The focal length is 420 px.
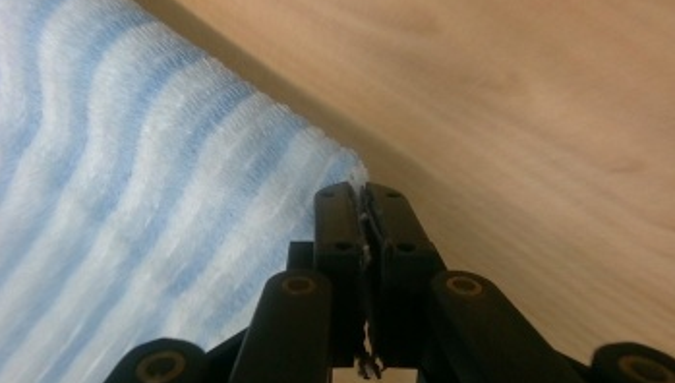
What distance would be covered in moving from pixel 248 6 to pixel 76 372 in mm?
146

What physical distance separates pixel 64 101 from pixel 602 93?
0.184 m

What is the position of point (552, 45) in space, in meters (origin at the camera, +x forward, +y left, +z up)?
(0.151, -0.075, 0.051)

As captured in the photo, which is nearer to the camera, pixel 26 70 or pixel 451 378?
pixel 451 378

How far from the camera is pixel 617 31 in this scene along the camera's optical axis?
15.1 centimetres

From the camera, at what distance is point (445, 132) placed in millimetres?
151

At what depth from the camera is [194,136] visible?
126 millimetres

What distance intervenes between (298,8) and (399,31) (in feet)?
0.122

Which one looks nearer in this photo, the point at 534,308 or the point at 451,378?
the point at 451,378

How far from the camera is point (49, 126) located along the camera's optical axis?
0.142m

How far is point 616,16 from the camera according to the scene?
5.97 inches

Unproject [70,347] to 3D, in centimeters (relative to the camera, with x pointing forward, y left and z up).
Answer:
(14.3, 9.5, -5.6)

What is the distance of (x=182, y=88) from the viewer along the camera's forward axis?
0.410ft

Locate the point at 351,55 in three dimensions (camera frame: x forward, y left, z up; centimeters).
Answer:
(15.2, -0.5, 4.9)

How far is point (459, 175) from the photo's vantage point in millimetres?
151

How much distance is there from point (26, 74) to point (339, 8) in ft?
0.364

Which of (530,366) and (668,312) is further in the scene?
(668,312)

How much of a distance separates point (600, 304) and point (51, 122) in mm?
201

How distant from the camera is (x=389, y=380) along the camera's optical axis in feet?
0.489

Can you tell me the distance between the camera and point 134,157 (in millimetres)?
134
